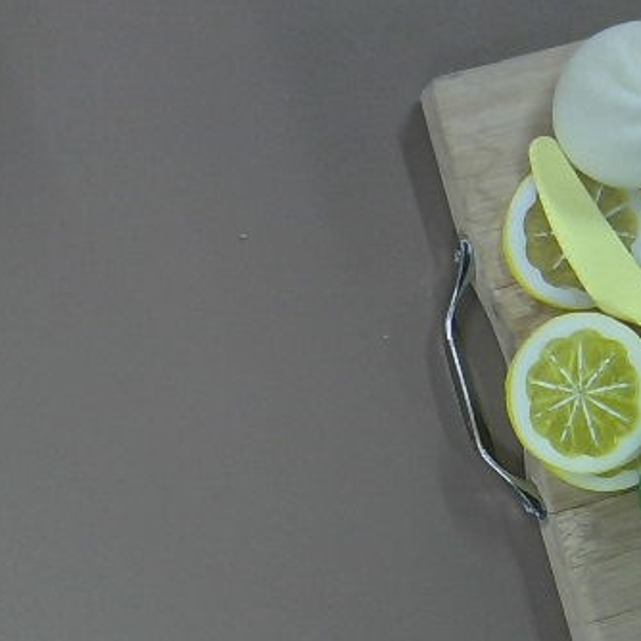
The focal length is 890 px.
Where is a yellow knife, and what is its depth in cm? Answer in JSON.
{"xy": [592, 244], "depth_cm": 33.4}
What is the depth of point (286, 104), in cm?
35.3
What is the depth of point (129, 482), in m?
0.35
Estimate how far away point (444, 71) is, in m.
0.36
